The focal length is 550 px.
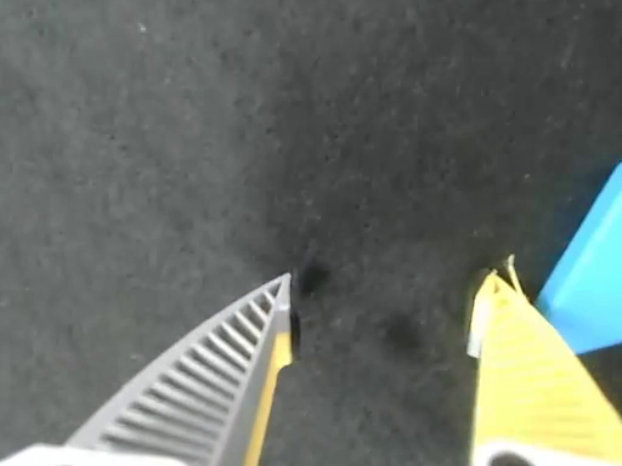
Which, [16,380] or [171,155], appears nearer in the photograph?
[171,155]

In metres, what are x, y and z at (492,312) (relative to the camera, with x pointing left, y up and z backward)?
(-0.036, -0.016, -0.111)

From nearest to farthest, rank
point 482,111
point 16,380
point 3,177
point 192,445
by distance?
point 192,445
point 482,111
point 3,177
point 16,380

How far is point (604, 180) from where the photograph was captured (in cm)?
10.8

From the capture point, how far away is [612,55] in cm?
10.0

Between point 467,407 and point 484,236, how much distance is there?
4.3cm

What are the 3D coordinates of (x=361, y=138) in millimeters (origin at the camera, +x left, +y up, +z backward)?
(-10, 19, -112)

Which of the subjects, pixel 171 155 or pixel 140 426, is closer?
pixel 140 426

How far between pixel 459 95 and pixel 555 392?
5.6cm

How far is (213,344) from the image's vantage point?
0.336 feet

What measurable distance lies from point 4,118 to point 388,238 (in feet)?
0.287

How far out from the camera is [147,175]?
0.122m

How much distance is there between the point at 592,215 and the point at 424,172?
0.113ft

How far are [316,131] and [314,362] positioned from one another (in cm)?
5.5

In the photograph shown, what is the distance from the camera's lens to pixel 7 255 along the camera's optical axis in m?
0.135

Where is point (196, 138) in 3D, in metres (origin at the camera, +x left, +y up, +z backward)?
(0.024, 0.020, -0.117)

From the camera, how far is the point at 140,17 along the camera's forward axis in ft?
0.360

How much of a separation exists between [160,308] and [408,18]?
0.281ft

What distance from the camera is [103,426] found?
0.084 m

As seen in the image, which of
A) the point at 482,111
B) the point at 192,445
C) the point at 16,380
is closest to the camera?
the point at 192,445

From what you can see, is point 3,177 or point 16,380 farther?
point 16,380

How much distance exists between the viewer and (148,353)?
0.456ft

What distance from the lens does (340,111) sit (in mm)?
111
